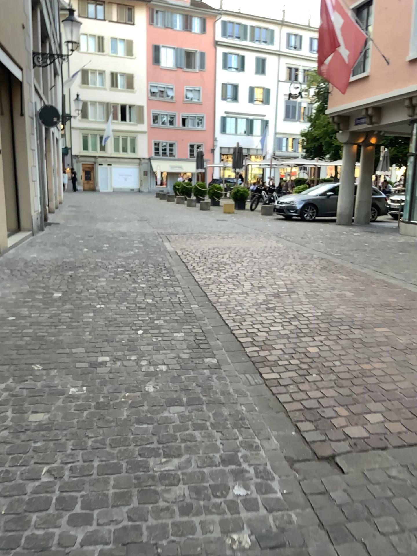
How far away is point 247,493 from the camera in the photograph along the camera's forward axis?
1.96 metres

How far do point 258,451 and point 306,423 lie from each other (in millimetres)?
414

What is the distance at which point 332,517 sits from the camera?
1.84 m

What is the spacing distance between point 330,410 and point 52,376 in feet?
5.83

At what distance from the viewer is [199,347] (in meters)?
3.73

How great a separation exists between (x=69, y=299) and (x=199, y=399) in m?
2.44

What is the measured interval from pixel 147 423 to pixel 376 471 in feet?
3.79

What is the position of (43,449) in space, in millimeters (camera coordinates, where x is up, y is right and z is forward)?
(-844, -780, 2203)

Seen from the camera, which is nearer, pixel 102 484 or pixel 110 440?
pixel 102 484

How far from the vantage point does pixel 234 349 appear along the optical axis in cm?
370

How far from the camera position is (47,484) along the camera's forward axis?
6.41 ft

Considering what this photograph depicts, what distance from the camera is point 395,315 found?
456 centimetres

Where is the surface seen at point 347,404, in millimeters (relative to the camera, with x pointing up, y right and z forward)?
(-789, 835, 2771)

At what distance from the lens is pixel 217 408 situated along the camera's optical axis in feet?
8.89

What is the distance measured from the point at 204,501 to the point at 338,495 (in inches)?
22.7

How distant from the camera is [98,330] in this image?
157 inches

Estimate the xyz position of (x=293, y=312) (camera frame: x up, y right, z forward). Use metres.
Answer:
(-0.41, 0.86, 4.65)

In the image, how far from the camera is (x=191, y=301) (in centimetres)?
497

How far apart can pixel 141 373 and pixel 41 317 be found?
155 centimetres
